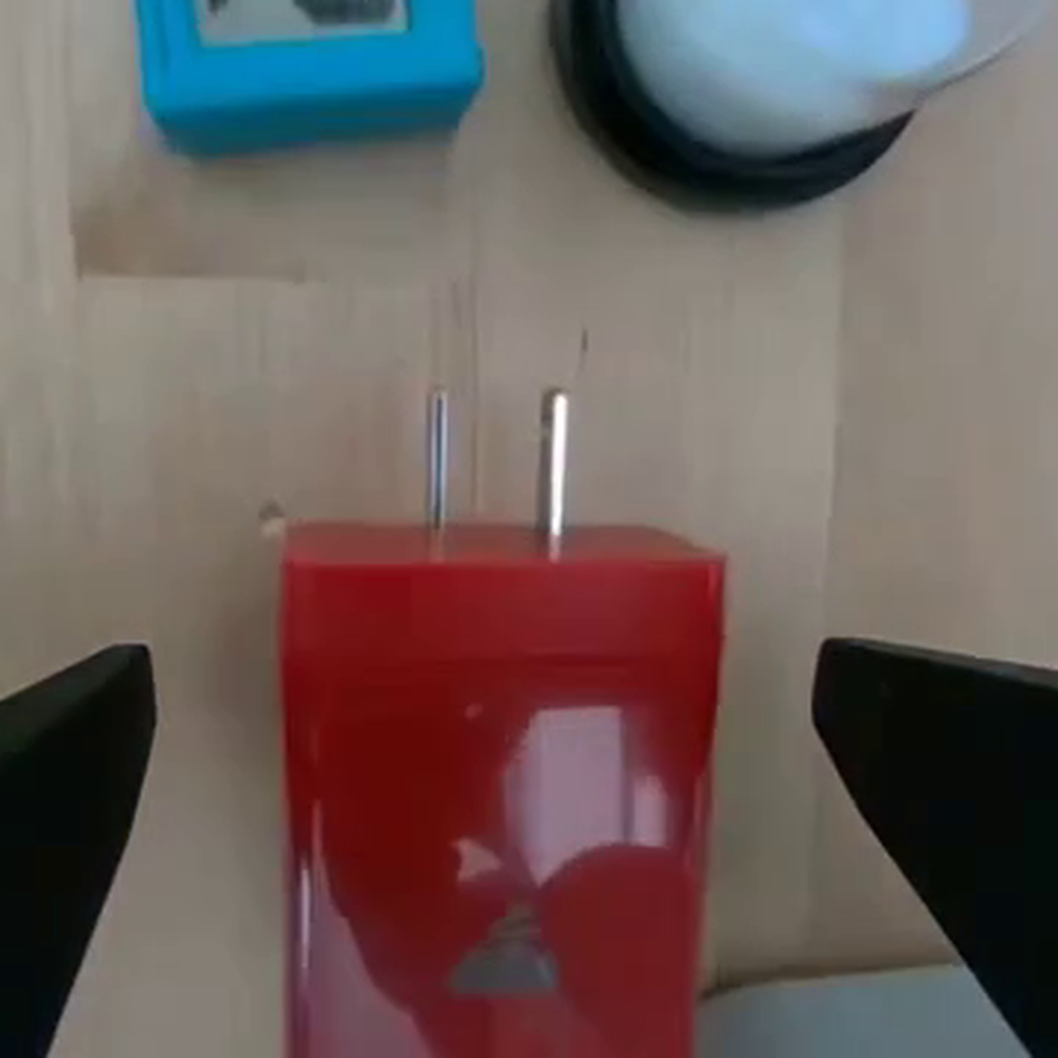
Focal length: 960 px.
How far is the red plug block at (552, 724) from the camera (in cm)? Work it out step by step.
True size ~ 4.3 cm
Edges: (286, 724), (712, 724)
Apparent size = 712 - 286 = 426 px
Distance from the camera = focal length * true size / apparent size = 960 * 4.3 / 426 = 9.7 cm
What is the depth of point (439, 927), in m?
0.097
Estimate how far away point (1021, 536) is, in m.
0.127
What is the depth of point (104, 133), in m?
0.110
